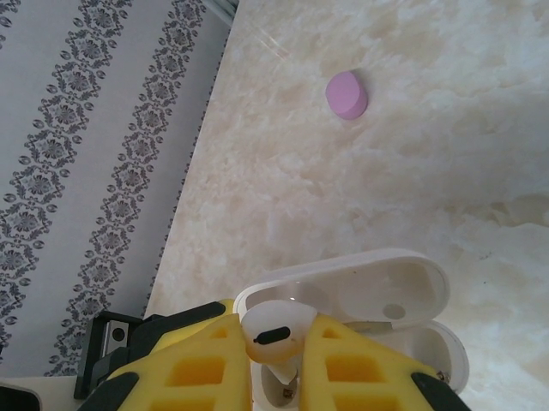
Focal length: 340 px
The camera depth at the surface at (x=21, y=169) is 0.506 metres.
In the real scene, the surface at (x=177, y=219) and the surface at (x=21, y=169) are separated by 0.246 metres, point to point.
The vector from the surface at (x=112, y=185) to the surface at (x=25, y=35) has a length of 0.254 metres.
